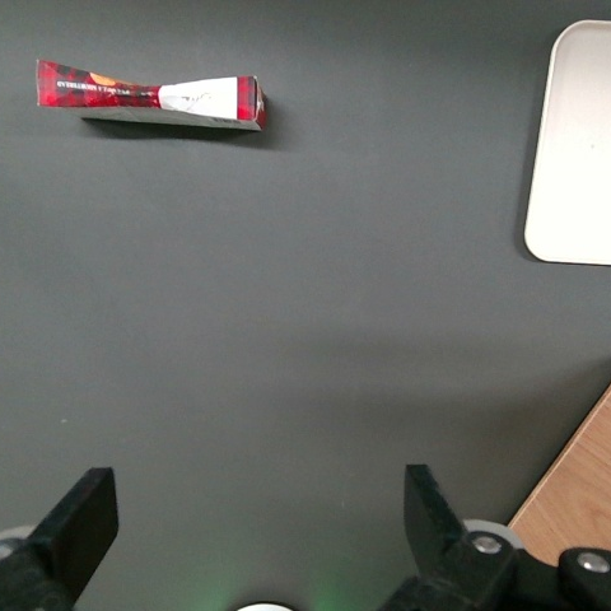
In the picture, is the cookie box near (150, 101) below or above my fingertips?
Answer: Above
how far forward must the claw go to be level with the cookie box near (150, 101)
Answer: 0.341 meters
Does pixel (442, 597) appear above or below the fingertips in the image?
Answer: Below
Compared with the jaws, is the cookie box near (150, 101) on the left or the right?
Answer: Left
